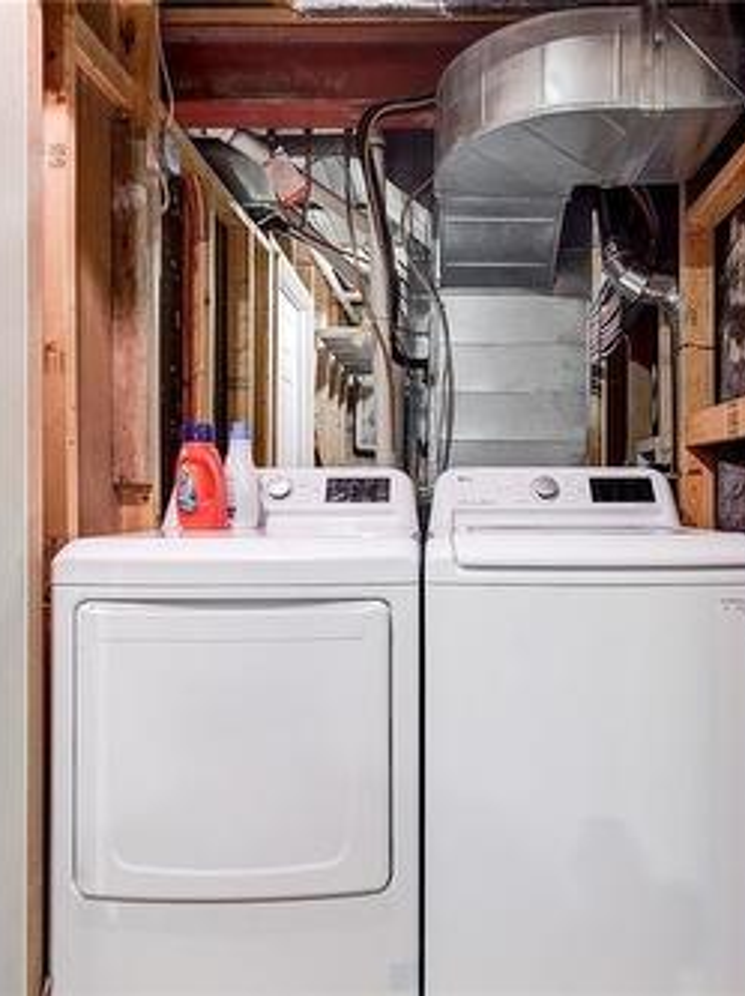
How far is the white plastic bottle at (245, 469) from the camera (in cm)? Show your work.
Opposite edges: (235, 420), (247, 532)
Physical size ≈ 24.5 cm
Size in pixels = √((247 − 235)² + (532 − 420)²) = 113 px
Focal length ≈ 860 px
Distance from the camera = focal length × physical size ÷ size in pixels = 860 × 24.5 ÷ 113 = 186.5 cm
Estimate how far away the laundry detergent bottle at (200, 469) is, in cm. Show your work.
Opposite edges: (194, 421), (202, 531)
Physical size ≈ 23.4 cm
Size in pixels = √((202 − 194)² + (531 − 421)²) = 110 px
Distance from the camera = focal length × physical size ÷ size in pixels = 860 × 23.4 ÷ 110 = 182.9 cm
